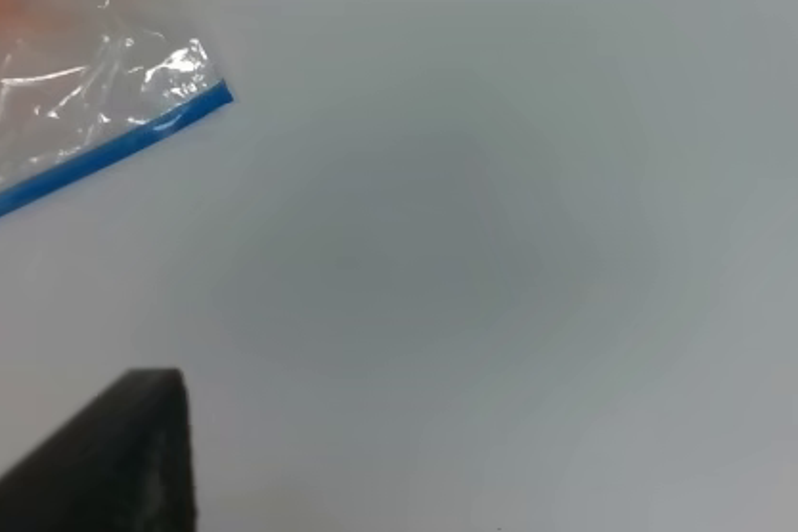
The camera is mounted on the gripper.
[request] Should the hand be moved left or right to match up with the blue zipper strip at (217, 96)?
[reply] left
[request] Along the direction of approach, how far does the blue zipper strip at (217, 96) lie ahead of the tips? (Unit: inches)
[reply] Roughly 14.5 in ahead of the tips.
